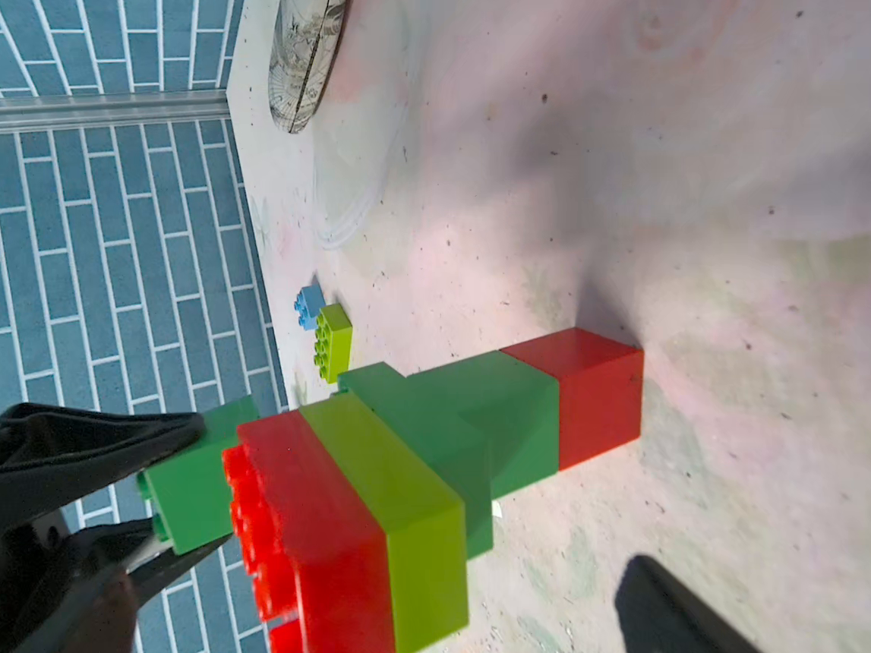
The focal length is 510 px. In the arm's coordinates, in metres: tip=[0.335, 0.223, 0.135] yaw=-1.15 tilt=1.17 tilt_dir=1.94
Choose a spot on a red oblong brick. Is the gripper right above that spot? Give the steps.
Red oblong brick: at (316, 542)
Where the gripper would land: (791, 410)
Error right in the image ~ -0.013 m
Error up in the image ~ -0.002 m
Image right, in the arm's axes = (cos(yaw), sin(yaw)) = (cos(-1.15), sin(-1.15)) = (0.408, -0.913)
Image up, in the arm's axes = (-sin(yaw), cos(yaw)) = (0.913, 0.408)
Move = error right * image right + error up * image up = -0.013 * (0.408, -0.913) + (-0.002) * (0.913, 0.408) = (-0.007, 0.011) m
Target = tip + move = (0.335, 0.223) + (-0.007, 0.011) = (0.328, 0.234) m
Distance to move = sqrt((-0.007)**2 + 0.011**2) = 0.013 m
Lined up (within 0.02 m)? 0.013 < 0.02, so yes
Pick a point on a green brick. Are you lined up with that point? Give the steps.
Green brick: at (190, 494)
Where the gripper would land: (791, 410)
Error right in the image ~ -0.079 m
Error up in the image ~ -0.041 m
Image right, in the arm's axes = (cos(yaw), sin(yaw)) = (cos(-1.15), sin(-1.15)) = (0.408, -0.913)
Image up, in the arm's axes = (-sin(yaw), cos(yaw)) = (0.913, 0.408)
Move = error right * image right + error up * image up = -0.079 * (0.408, -0.913) + (-0.041) * (0.913, 0.408) = (-0.070, 0.055) m
Target = tip + move = (0.335, 0.223) + (-0.070, 0.055) = (0.265, 0.278) m
Distance to move = sqrt((-0.070)**2 + 0.055**2) = 0.089 m
Lined up (within 0.02 m)? 0.089 >= 0.02, so no
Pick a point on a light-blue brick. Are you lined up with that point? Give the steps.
Light-blue brick: at (308, 304)
Where the gripper would land: (791, 410)
Error right in the image ~ -0.389 m
Error up in the image ~ -0.139 m, after correcting for the viewing angle (in raw pixels, the point is above the landing spot)
Image right, in the arm's axes = (cos(yaw), sin(yaw)) = (cos(-1.15), sin(-1.15)) = (0.408, -0.913)
Image up, in the arm's axes = (-sin(yaw), cos(yaw)) = (0.913, 0.408)
Move = error right * image right + error up * image up = -0.389 * (0.408, -0.913) + (-0.139) * (0.913, 0.408) = (-0.286, 0.298) m
Target = tip + move = (0.335, 0.223) + (-0.286, 0.298) = (0.049, 0.521) m
Distance to move = sqrt((-0.286)**2 + 0.298**2) = 0.413 m
Lined up (within 0.02 m)? 0.413 >= 0.02, so no
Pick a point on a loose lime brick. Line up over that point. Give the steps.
Loose lime brick: at (333, 341)
Where the gripper would land: (791, 410)
Error right in the image ~ -0.318 m
Error up in the image ~ -0.142 m, after correcting for the viewing angle (in raw pixels, the point is above the landing spot)
Image right, in the arm's axes = (cos(yaw), sin(yaw)) = (cos(-1.15), sin(-1.15)) = (0.408, -0.913)
Image up, in the arm's axes = (-sin(yaw), cos(yaw)) = (0.913, 0.408)
Move = error right * image right + error up * image up = -0.318 * (0.408, -0.913) + (-0.142) * (0.913, 0.408) = (-0.259, 0.232) m
Target = tip + move = (0.335, 0.223) + (-0.259, 0.232) = (0.076, 0.455) m
Distance to move = sqrt((-0.259)**2 + 0.232**2) = 0.348 m
Already lined up (within 0.02 m)? 0.348 >= 0.02, so no
